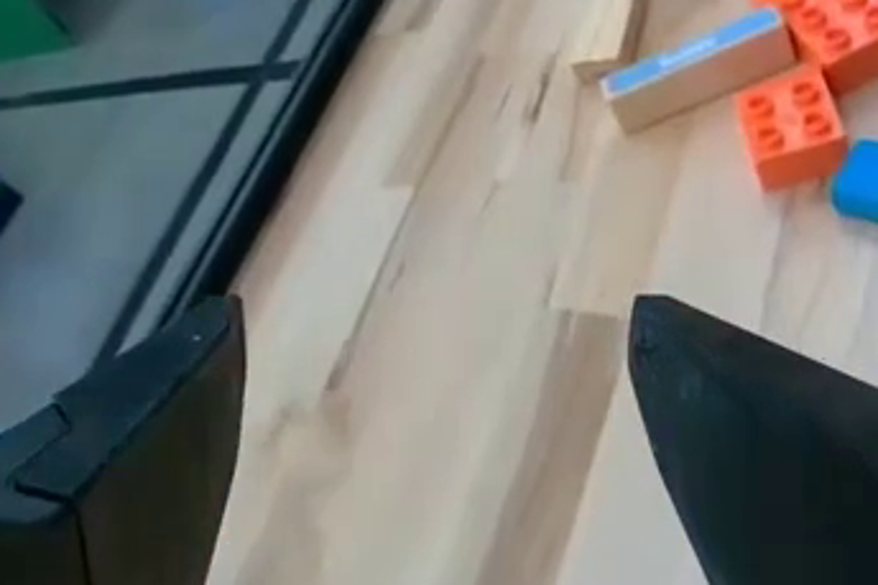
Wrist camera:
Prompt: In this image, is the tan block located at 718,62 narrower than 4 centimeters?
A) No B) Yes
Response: B)

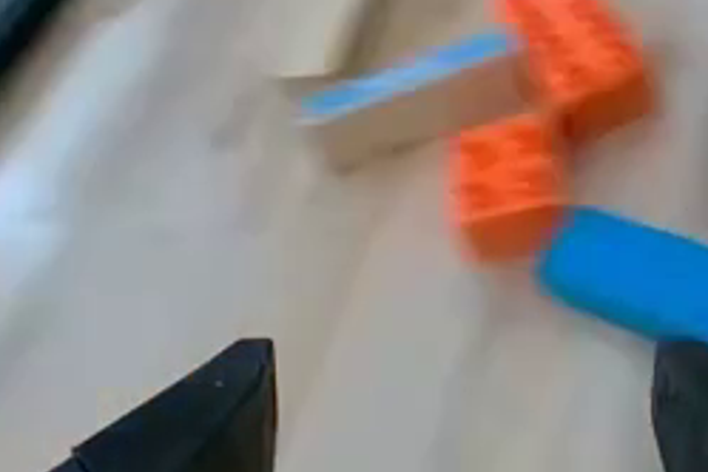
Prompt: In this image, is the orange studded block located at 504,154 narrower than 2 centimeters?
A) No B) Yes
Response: A)

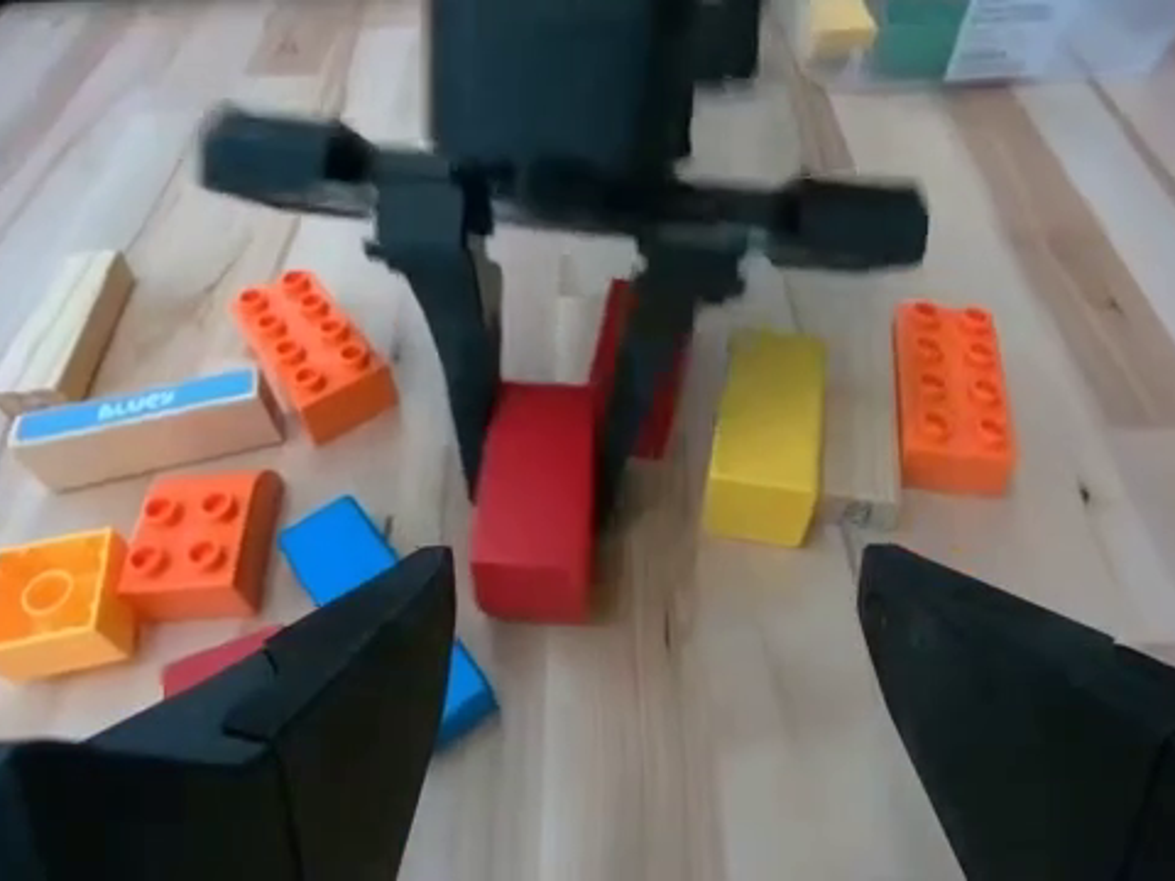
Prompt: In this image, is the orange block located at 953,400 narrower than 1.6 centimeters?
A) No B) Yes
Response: A)

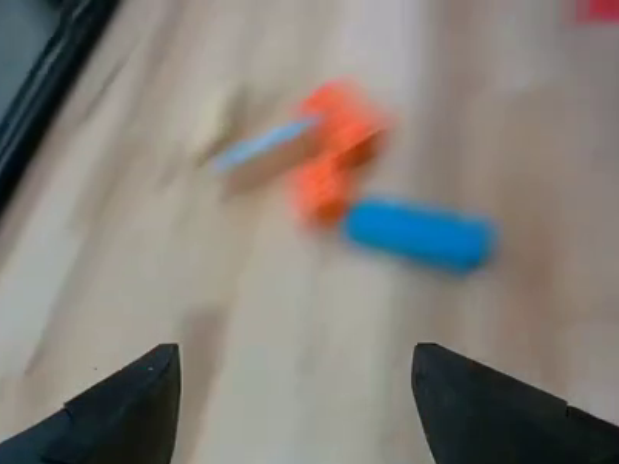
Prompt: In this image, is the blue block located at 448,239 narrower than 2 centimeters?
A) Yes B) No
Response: B)

